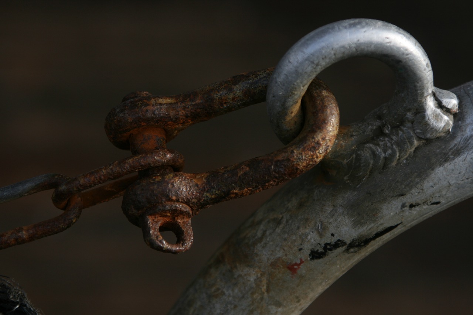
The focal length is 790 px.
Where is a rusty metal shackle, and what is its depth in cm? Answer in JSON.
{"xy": [221, 184], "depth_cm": 17.1}
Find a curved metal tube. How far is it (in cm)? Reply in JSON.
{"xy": [360, 45], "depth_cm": 16.1}
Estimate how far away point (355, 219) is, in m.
0.189
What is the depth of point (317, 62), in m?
0.162
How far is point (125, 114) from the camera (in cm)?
17.8
